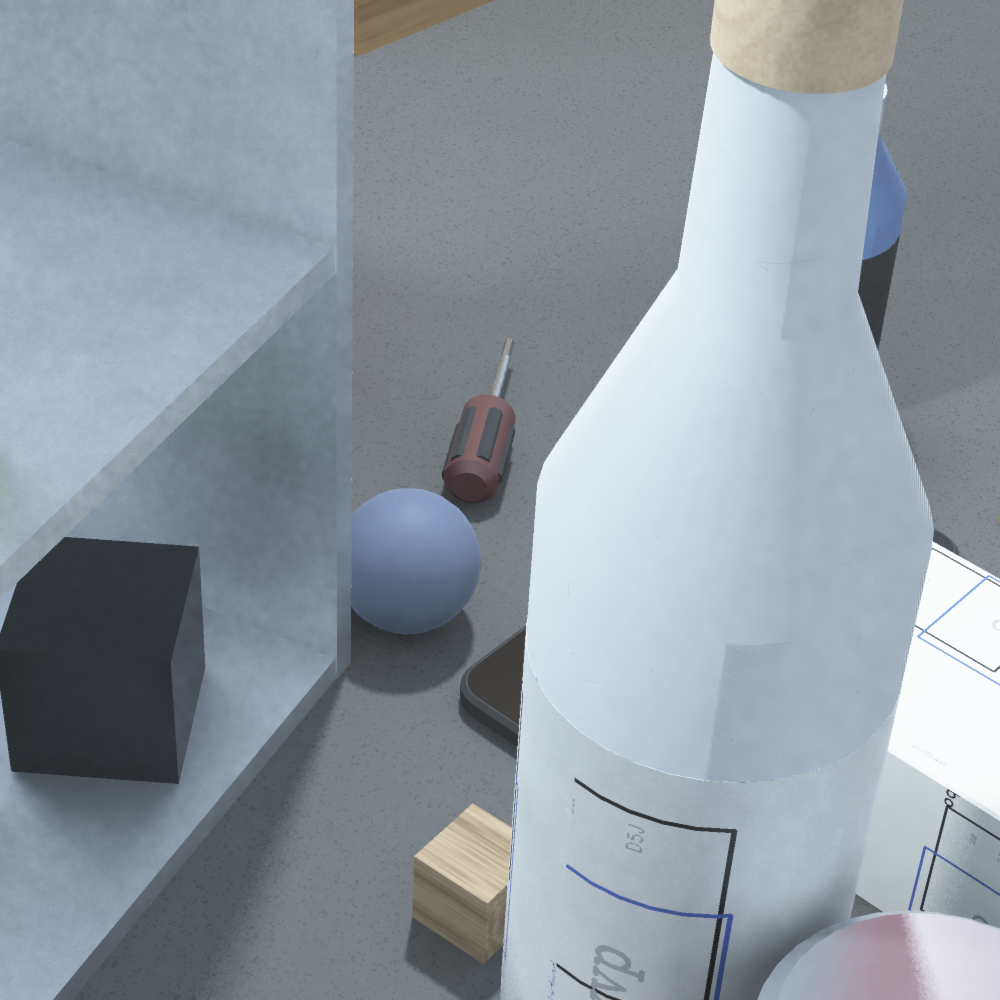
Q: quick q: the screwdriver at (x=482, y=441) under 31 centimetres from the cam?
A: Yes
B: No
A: B
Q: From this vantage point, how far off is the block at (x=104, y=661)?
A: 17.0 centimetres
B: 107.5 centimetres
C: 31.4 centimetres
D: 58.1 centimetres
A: D
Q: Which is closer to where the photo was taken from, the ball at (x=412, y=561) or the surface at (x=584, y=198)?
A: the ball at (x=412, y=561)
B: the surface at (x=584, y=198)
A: A
